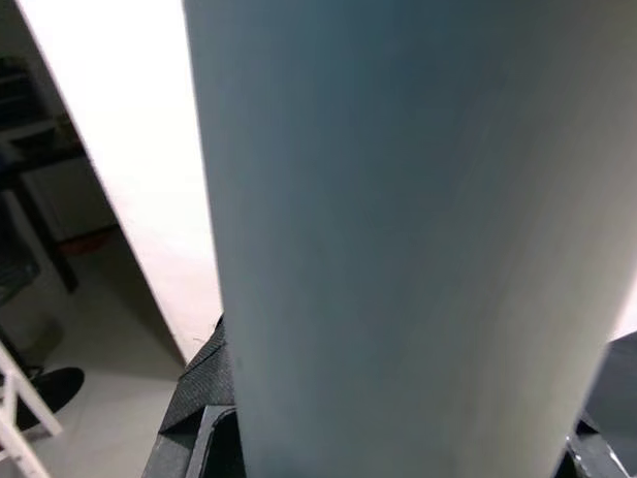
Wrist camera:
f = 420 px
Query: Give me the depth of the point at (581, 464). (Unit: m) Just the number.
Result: 0.067
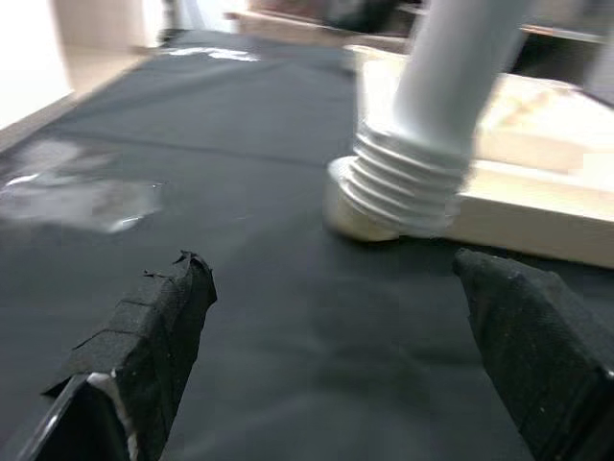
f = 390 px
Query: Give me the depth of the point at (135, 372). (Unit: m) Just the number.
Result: 0.063
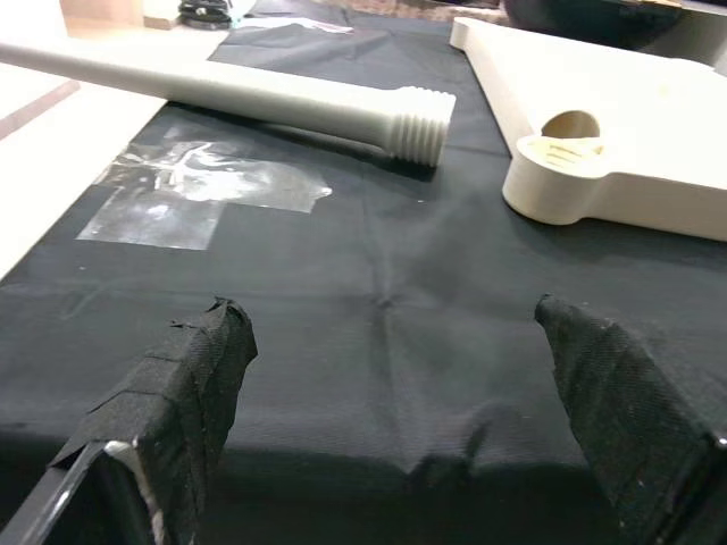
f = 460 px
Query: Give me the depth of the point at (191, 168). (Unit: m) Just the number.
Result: 0.269
